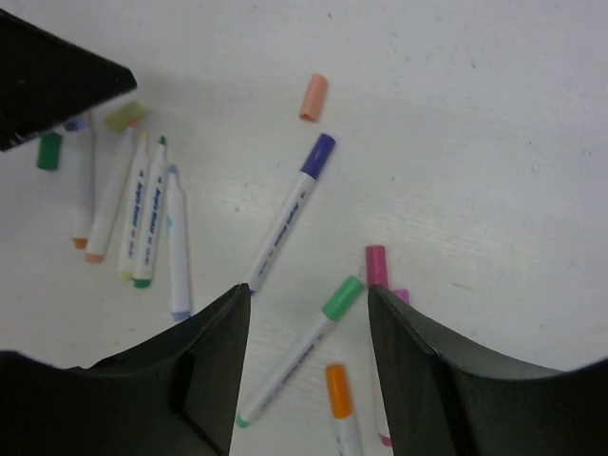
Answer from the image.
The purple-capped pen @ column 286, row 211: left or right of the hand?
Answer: It's left for the purple-capped pen @ column 286, row 211.
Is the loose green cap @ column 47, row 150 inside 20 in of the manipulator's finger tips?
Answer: Yes
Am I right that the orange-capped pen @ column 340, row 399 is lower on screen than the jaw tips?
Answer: Yes.
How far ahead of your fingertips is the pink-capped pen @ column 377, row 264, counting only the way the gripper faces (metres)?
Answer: Around 0.056 m forward.
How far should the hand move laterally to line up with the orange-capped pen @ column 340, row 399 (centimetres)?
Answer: Roughly 2.0 cm right.
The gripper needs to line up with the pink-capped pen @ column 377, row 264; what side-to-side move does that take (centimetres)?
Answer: 4.3 cm right or so.
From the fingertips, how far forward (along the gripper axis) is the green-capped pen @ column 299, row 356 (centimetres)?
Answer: 1.3 cm in the pointing direction.
